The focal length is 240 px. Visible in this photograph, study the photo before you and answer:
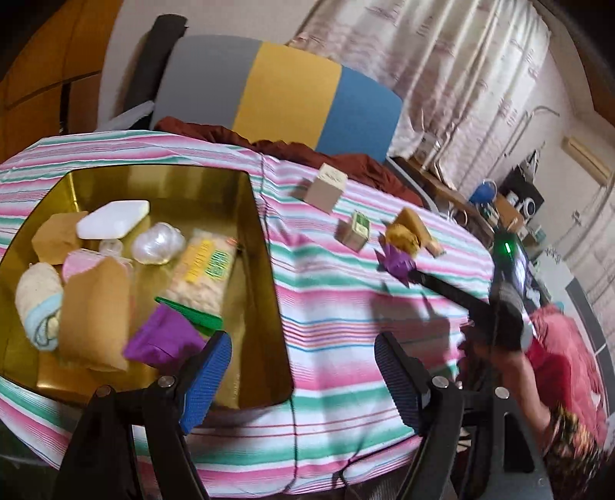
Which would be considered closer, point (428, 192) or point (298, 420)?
point (298, 420)

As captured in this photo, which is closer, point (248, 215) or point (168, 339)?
point (168, 339)

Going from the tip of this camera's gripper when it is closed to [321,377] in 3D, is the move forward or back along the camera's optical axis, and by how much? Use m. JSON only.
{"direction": "forward", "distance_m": 0.066}

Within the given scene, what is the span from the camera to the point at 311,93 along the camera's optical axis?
0.805 meters

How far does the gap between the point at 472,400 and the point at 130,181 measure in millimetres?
381

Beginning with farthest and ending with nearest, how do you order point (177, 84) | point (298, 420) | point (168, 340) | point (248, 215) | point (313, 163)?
point (177, 84) → point (313, 163) → point (248, 215) → point (298, 420) → point (168, 340)

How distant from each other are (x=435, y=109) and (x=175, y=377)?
1.538 meters

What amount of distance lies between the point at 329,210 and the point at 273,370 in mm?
289

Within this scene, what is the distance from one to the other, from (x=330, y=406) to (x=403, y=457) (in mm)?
103

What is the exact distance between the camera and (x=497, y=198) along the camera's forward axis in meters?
1.667

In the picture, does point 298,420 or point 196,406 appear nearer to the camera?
point 196,406

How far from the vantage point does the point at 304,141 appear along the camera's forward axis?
3.059 ft

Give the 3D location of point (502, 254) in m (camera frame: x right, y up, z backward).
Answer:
(0.190, 0.013, -0.164)

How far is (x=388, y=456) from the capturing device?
0.161 meters

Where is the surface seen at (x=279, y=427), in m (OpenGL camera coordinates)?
(-0.017, -0.121, -0.150)

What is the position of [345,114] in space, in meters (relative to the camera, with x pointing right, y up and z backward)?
(0.198, 0.700, -0.895)

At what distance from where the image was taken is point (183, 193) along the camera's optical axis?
0.282 m

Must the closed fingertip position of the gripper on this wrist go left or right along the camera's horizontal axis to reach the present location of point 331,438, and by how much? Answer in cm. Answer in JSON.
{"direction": "right", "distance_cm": 2.5}

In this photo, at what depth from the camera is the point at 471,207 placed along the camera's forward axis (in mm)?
1185

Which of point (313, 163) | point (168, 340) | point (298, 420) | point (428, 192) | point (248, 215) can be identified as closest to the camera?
point (168, 340)

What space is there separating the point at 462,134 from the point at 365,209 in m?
1.298

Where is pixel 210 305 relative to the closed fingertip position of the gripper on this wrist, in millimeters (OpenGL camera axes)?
(-74, 5, -49)

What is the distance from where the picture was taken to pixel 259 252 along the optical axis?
0.214 meters

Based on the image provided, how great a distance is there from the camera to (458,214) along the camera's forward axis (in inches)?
48.26

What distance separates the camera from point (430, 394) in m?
0.067

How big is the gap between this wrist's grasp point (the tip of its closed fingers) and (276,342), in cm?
3.5

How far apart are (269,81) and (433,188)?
92.3cm
